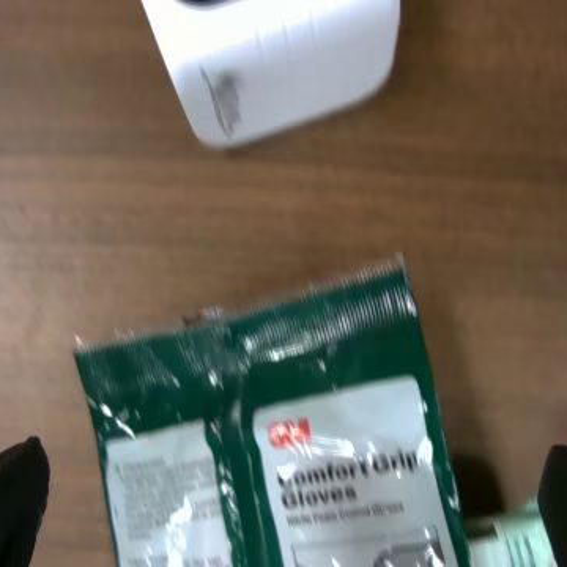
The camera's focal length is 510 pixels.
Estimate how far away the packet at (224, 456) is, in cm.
19.7
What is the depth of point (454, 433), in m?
0.21
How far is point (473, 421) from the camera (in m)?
0.21
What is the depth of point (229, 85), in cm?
19.1
